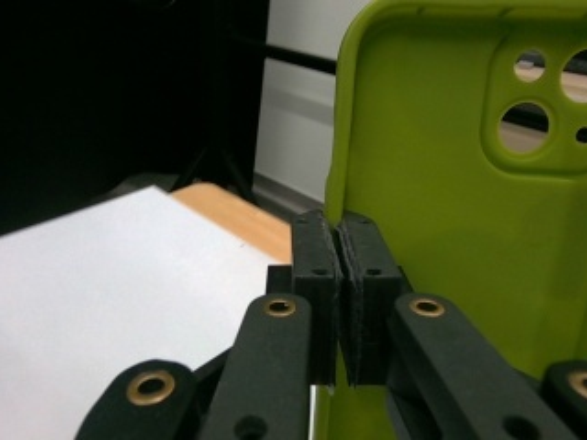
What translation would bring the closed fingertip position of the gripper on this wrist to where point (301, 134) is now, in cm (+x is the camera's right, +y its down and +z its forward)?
(2.6, -36.5, 156.8)

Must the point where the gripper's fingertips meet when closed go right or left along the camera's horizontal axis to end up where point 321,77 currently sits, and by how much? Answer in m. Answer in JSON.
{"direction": "right", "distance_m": 0.099}

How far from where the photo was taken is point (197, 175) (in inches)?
64.89

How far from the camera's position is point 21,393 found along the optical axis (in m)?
0.302

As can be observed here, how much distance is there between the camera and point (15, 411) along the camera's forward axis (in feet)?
0.948

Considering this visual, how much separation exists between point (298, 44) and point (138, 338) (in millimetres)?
1394

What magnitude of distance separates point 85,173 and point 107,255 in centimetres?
106.0

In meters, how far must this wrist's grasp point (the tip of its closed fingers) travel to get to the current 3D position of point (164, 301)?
0.327

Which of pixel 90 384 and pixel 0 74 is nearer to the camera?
pixel 90 384

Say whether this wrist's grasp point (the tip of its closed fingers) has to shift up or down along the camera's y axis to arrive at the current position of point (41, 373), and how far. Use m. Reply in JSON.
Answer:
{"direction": "down", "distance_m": 0.116}

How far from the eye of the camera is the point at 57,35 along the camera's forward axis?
1.145 m

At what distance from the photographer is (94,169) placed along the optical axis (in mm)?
1381

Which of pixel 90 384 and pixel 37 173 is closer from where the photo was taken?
pixel 90 384

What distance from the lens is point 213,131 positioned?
1528 millimetres

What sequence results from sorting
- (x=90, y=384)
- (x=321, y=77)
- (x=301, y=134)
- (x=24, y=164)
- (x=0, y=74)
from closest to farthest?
(x=90, y=384), (x=0, y=74), (x=24, y=164), (x=321, y=77), (x=301, y=134)

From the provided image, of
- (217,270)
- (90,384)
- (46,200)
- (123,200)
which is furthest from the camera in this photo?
(46,200)

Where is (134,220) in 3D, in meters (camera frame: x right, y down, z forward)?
(-0.205, 0.001, 0.515)

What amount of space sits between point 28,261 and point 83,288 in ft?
0.268

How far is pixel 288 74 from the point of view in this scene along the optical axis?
63.27 inches

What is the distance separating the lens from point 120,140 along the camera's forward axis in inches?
55.17

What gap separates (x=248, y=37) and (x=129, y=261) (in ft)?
3.652

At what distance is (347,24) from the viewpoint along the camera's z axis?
135.8cm

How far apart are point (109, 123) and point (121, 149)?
0.338 ft

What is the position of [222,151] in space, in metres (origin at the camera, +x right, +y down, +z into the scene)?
(-0.279, -0.272, 1.582)

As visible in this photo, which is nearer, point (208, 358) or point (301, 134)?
point (208, 358)

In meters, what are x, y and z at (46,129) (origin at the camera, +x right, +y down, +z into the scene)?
(-0.757, -0.279, 1.221)

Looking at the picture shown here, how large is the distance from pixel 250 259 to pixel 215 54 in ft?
3.648
